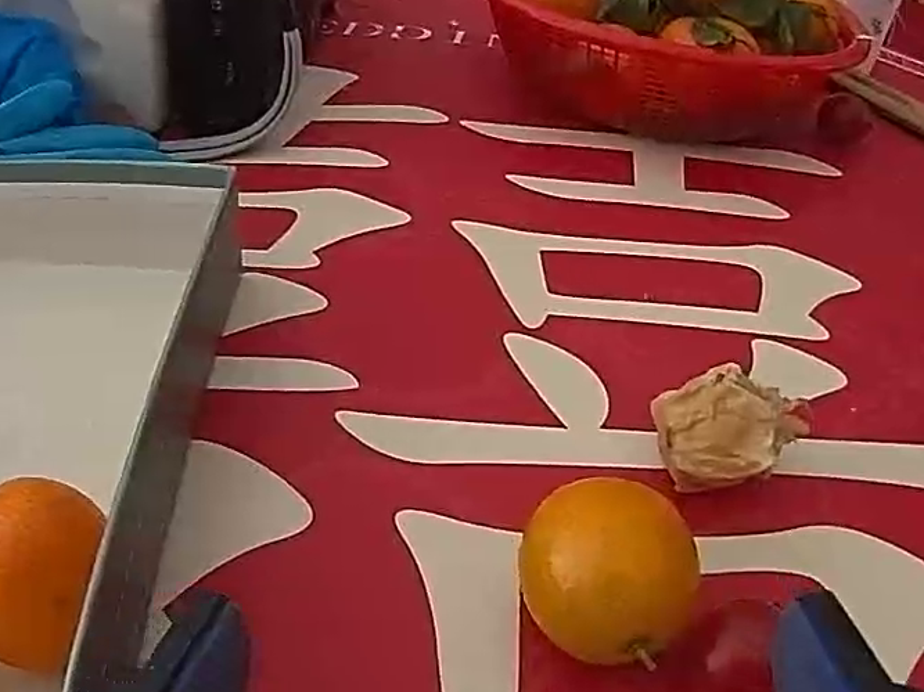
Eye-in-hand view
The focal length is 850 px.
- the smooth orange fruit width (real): 0.034 metres
